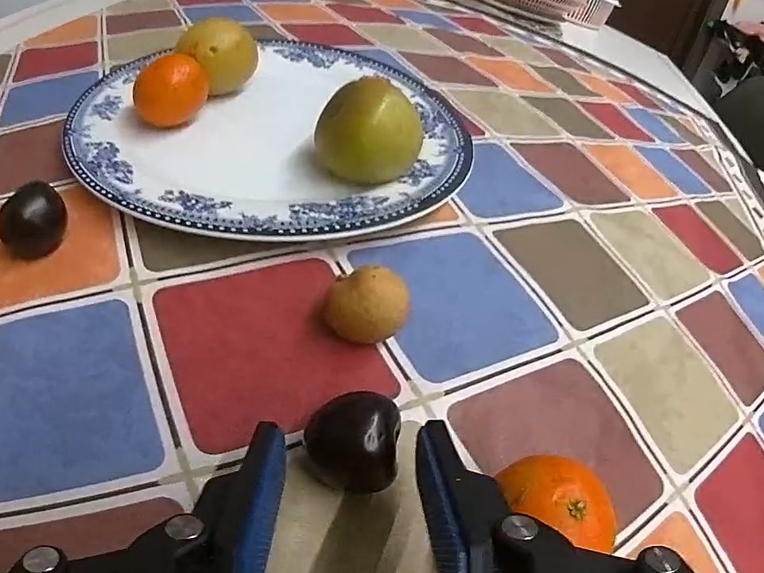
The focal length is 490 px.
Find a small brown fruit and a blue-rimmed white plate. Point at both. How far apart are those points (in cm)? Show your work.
Small brown fruit: pixel (367, 305), depth: about 15.2 cm
Blue-rimmed white plate: pixel (248, 170), depth: about 21.7 cm
Offset in the image plane: about 8.1 cm
Depth offset = 21.7 - 15.2 = 6.5 cm
Distance = sqrt(offset in the image plane^2 + depth offset^2) = sqrt(8.1^2 + 6.5^2) = 10.4 cm
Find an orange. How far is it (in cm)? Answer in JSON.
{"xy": [558, 504], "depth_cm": 10.4}
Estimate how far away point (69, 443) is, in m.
0.122
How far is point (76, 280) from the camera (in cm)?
16.1
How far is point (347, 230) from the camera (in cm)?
18.2
